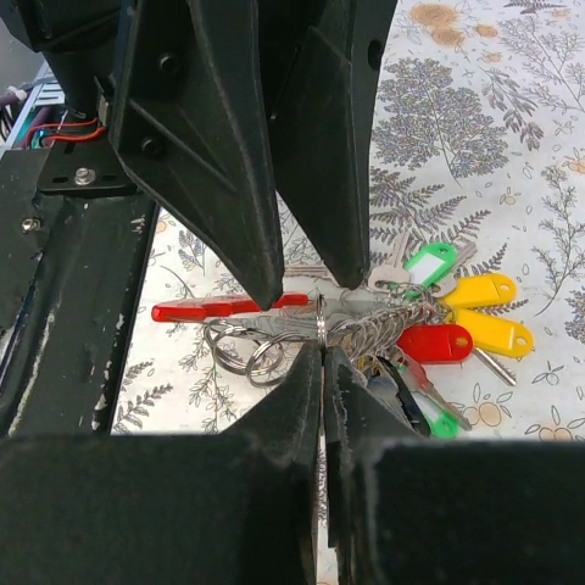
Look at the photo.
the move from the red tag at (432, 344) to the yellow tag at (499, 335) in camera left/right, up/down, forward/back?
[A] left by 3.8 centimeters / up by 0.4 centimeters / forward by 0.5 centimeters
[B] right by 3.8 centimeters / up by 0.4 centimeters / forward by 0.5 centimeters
[B] right by 3.8 centimeters / up by 0.4 centimeters / forward by 0.5 centimeters

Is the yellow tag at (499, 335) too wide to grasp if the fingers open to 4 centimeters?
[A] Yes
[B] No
[B] No

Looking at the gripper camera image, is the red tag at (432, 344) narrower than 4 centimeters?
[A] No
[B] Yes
[B] Yes

